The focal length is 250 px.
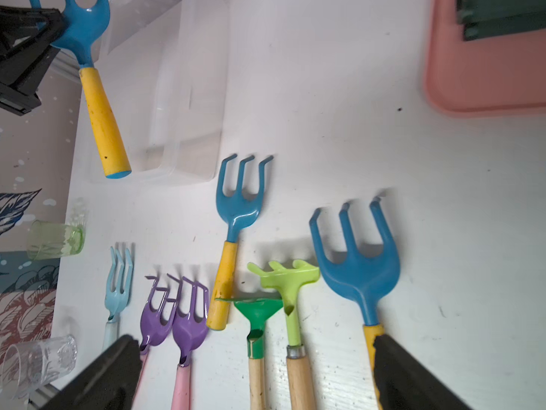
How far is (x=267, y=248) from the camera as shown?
0.311 meters

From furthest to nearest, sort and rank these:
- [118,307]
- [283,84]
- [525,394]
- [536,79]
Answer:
[118,307], [283,84], [536,79], [525,394]

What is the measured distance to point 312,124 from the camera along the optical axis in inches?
12.10

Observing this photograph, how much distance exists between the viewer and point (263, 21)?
36.4 centimetres

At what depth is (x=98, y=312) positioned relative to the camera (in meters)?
0.448

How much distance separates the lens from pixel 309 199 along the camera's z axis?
0.296m

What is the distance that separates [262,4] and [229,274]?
361mm

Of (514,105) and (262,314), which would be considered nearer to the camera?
(514,105)

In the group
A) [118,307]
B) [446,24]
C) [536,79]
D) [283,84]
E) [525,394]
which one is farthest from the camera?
[118,307]

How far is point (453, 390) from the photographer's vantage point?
0.717ft

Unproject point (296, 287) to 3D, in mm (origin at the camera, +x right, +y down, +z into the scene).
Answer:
(25, 84, 281)

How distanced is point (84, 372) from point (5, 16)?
0.298 m

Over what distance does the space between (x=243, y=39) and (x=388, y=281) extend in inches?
14.10

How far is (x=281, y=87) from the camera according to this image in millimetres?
334

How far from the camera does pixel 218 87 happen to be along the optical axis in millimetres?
364

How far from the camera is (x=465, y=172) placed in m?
0.236

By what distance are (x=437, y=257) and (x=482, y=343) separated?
66mm

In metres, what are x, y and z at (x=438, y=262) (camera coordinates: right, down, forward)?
(0.144, 0.047, 0.235)

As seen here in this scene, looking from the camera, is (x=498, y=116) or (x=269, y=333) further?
(x=269, y=333)

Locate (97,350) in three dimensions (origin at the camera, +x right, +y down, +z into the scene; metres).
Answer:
(-0.322, 0.249, 0.433)

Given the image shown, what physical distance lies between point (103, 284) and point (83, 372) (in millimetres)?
477

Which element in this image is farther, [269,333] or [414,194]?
[269,333]

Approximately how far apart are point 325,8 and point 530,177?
271mm
